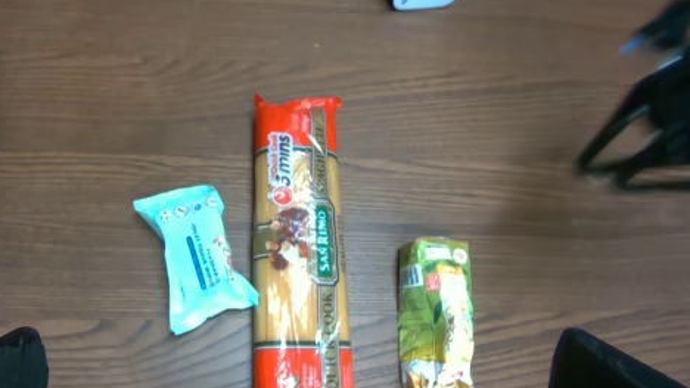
1. The quick-cook pasta packet located at (304,371) — left of the gripper or not? Reply YES or NO.
NO
2. Along the direction of approach, how far does the quick-cook pasta packet located at (304,371) lie ahead of the tips? Answer in a sentence.
The forward distance from the fingertips along the approach axis to the quick-cook pasta packet located at (304,371) is 21.0 cm.
3. wrist view, how much up or down to line the jaws with the quick-cook pasta packet located at (304,371)? Answer in a sentence.
In the gripper frame, the vertical correction needed to align with the quick-cook pasta packet located at (304,371) is 23.2 cm down.
